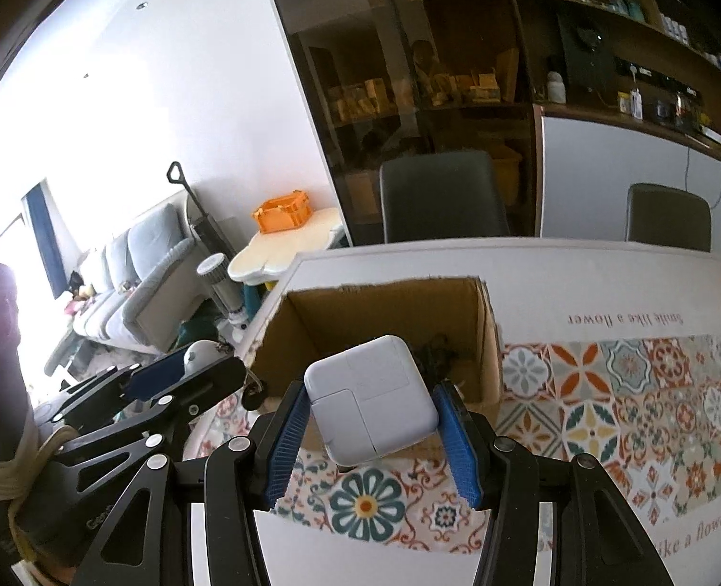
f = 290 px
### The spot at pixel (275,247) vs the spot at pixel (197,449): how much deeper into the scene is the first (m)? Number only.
1.1

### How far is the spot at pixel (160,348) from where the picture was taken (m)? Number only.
1.5

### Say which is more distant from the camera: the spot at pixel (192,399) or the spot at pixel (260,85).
spot at pixel (260,85)

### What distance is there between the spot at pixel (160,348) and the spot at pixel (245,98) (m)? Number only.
1.6

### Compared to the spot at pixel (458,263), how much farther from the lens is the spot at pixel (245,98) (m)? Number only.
0.7

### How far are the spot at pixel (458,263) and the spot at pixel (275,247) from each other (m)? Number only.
1.1

